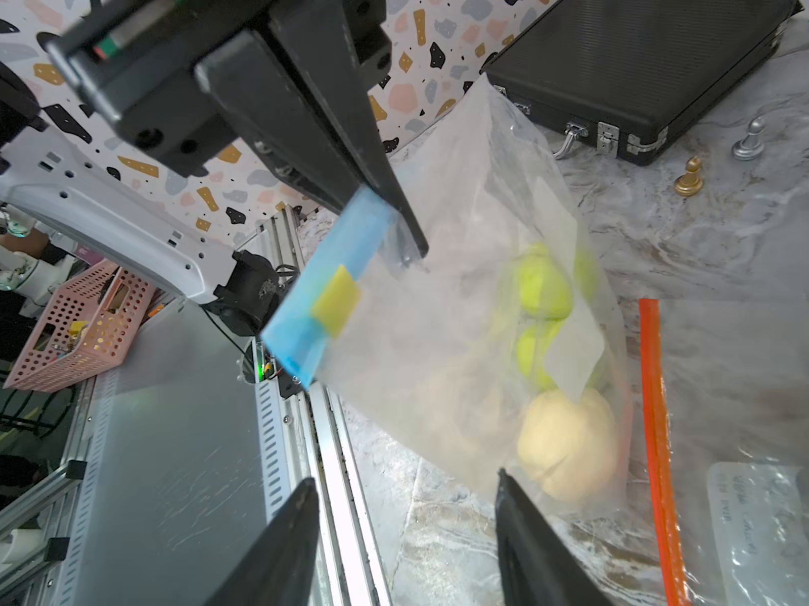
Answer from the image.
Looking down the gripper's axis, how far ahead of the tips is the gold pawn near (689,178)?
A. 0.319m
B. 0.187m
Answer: A
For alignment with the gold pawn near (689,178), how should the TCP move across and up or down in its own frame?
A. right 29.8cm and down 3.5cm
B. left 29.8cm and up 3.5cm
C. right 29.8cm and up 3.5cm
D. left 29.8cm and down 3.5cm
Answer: C
